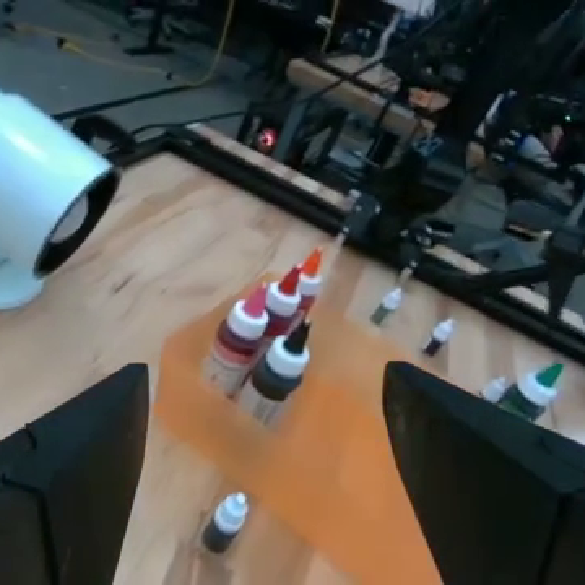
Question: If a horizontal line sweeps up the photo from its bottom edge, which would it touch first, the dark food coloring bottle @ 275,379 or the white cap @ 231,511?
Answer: the white cap

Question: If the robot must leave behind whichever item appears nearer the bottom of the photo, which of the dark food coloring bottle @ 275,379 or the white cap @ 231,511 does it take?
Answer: the dark food coloring bottle

